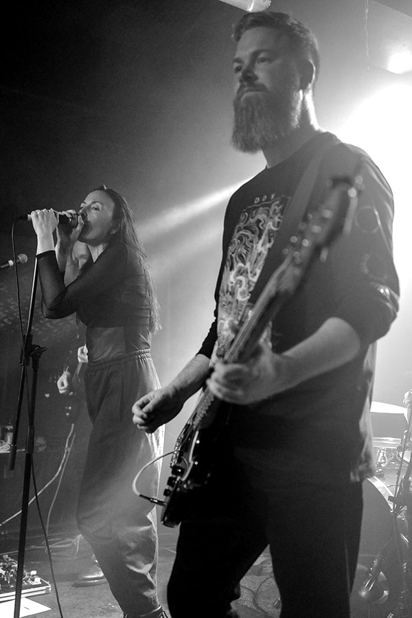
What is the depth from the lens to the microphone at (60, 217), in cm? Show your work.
Edges: (17, 218), (78, 220)
Real size across the view ≈ 20.4 cm
Size in pixels = √((78 - 17)² + (220 - 218)²) = 61 px
Focal length ≈ 480 px
Distance = focal length · real size / size in pixels = 480 · 20.4 / 61 = 160.5 cm
